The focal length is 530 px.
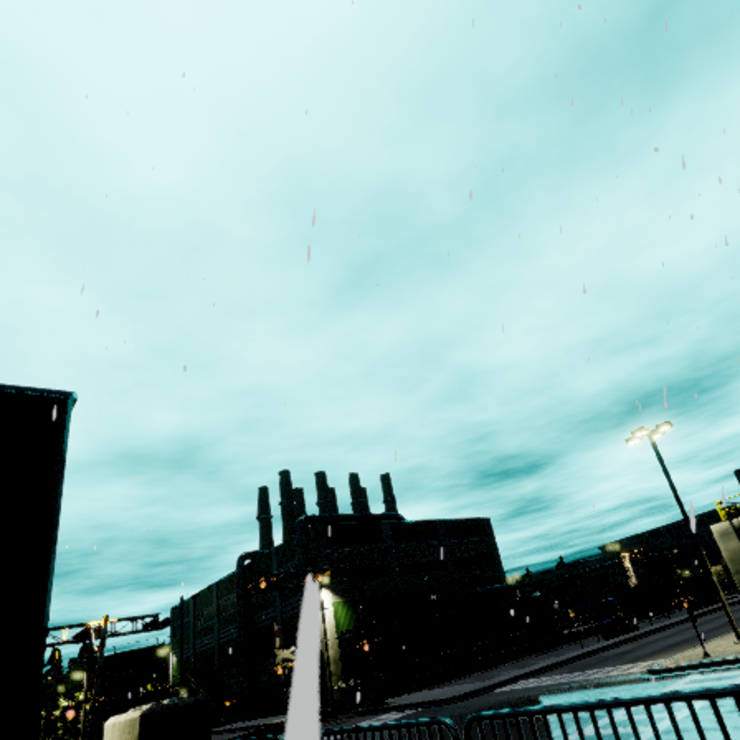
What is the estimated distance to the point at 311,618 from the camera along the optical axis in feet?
1.47

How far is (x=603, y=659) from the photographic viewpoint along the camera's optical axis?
31.3 m

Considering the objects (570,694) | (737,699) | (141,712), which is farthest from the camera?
(570,694)

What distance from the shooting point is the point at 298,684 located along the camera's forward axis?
1.44ft

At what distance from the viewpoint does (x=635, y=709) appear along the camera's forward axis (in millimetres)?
15628

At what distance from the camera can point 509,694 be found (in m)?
26.5

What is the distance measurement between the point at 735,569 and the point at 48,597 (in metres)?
27.2

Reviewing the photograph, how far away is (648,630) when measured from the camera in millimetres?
42162

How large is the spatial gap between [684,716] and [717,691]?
1566 cm

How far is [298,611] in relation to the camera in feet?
169

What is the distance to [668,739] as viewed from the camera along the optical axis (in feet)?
38.4

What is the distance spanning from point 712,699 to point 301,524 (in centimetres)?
5206

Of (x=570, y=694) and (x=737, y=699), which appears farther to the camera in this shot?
(x=570, y=694)

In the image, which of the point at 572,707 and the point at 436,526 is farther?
the point at 436,526

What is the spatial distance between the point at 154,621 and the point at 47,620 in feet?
125

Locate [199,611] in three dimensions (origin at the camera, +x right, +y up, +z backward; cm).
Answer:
(-2131, -3130, -7110)

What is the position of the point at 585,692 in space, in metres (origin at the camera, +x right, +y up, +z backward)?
(8.98, -13.30, -21.03)

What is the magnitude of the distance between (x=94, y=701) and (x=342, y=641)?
21.7 meters

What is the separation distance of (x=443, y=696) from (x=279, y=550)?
94.0 feet

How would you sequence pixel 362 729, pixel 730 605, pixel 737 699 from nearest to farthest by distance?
pixel 737 699
pixel 362 729
pixel 730 605

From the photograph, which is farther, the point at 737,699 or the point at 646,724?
the point at 646,724

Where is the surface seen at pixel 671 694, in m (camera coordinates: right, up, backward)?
(1.21, -1.29, -2.00)

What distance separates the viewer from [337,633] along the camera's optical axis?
156ft
